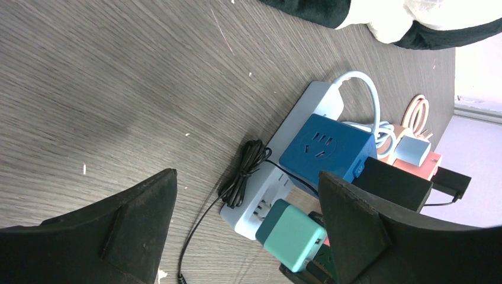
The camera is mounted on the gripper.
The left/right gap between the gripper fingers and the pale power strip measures 2 centimetres right.
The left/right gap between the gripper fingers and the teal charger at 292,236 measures 3 centimetres right.
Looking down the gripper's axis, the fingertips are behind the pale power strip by 4 centimetres.
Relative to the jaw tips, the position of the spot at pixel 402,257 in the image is lower.
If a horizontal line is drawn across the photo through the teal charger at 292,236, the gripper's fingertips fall above it.
